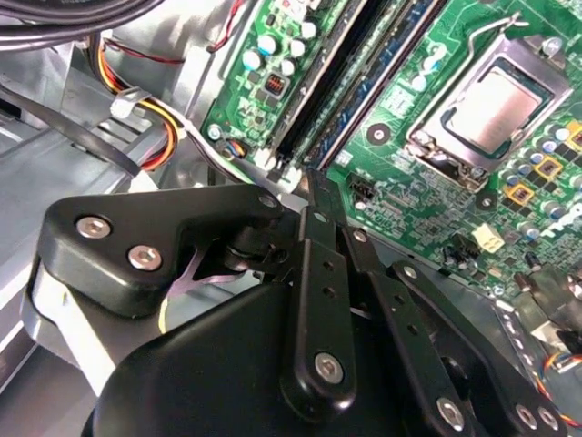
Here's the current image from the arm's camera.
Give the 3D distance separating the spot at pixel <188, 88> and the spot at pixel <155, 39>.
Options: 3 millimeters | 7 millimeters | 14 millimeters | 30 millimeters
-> 30 millimeters
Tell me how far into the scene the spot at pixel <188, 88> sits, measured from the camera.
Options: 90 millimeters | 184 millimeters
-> 184 millimeters
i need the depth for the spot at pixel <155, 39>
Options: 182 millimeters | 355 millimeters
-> 182 millimeters
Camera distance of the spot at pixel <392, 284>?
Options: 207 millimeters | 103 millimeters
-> 103 millimeters
